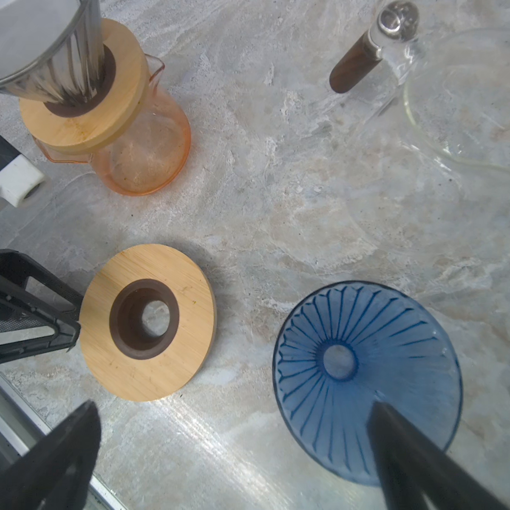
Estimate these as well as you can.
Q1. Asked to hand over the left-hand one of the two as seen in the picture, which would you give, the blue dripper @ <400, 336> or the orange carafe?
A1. The orange carafe.

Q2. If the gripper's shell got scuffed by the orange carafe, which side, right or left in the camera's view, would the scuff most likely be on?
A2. Left.

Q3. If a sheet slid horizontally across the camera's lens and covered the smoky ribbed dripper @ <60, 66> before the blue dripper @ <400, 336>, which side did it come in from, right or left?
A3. Left.

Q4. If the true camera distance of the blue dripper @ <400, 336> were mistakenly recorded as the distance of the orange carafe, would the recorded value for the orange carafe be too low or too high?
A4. Too low.

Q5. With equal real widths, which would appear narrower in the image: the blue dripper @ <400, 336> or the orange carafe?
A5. The orange carafe.

